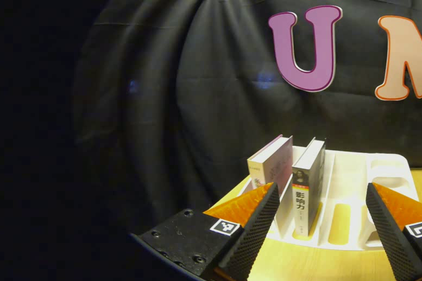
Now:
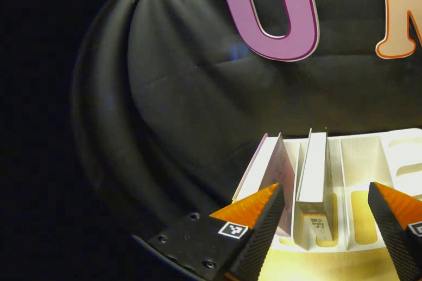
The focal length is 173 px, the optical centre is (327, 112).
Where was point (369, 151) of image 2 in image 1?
[356, 170]
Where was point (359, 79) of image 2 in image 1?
[360, 114]
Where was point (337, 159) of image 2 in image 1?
[328, 171]
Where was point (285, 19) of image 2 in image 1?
[313, 58]
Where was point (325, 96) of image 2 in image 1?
[331, 124]
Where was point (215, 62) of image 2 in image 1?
[252, 80]
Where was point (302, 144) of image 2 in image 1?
[302, 150]
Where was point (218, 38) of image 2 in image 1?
[259, 62]
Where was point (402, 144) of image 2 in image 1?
[383, 165]
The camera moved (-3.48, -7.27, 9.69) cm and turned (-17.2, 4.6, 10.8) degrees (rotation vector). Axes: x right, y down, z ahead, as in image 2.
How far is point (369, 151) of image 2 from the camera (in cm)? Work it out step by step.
Match in image 1: (356, 170)
Lens distortion: too large to triangulate
Depth by eye ~ 34.9 cm
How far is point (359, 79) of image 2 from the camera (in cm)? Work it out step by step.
Match in image 1: (360, 114)
Lens distortion: too large to triangulate
Depth by eye ~ 43.1 cm
